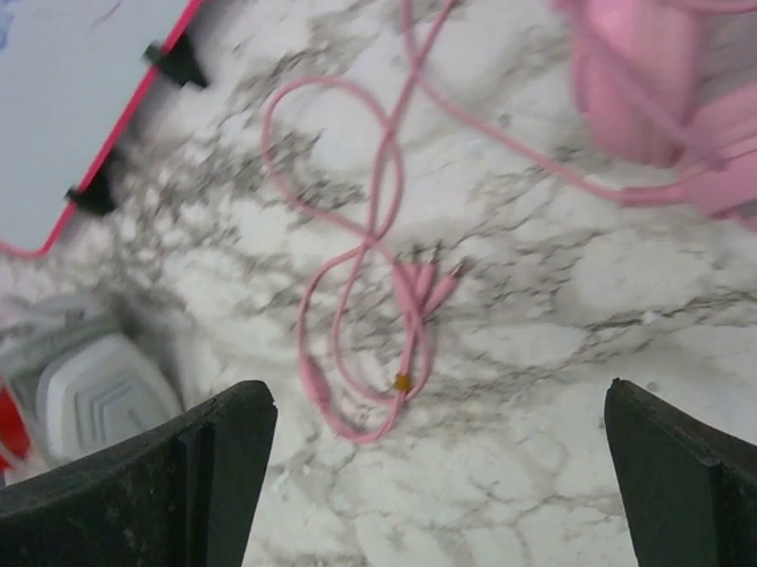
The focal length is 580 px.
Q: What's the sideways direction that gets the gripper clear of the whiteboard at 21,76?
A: right
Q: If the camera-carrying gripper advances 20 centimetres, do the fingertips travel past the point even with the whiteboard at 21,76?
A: nope
